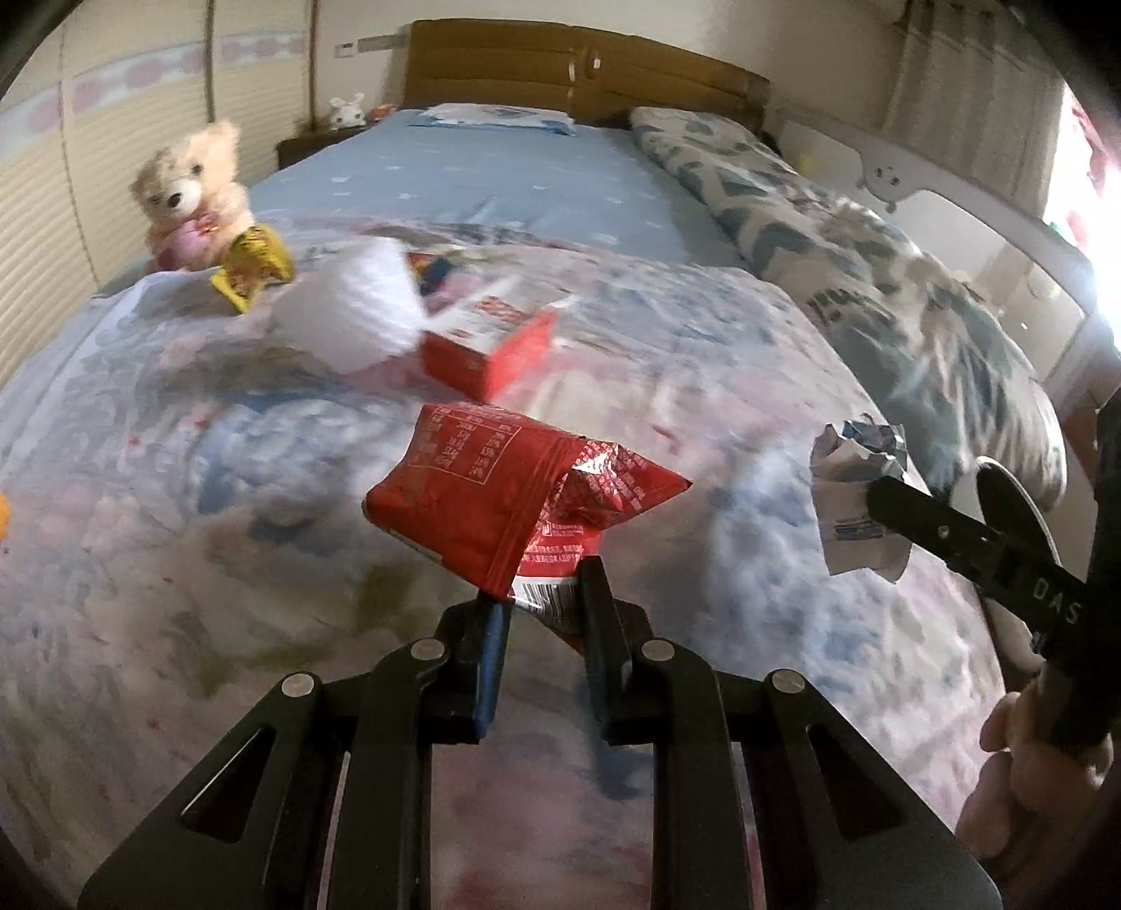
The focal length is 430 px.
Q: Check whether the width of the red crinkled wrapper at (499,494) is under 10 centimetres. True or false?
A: true
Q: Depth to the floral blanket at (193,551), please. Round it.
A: 15 centimetres
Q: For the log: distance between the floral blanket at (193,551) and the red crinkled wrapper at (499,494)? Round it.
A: 16 centimetres
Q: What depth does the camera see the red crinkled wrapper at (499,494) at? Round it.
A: 10 centimetres
